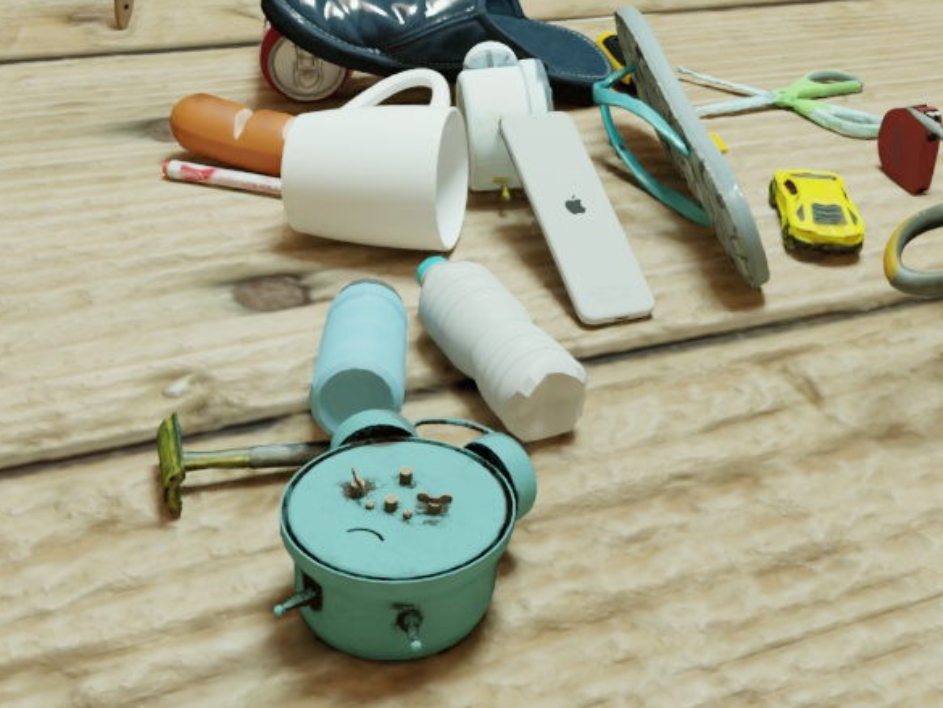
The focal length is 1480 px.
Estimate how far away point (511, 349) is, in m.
0.703
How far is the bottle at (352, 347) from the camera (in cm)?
69.1
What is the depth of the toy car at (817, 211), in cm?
92.1
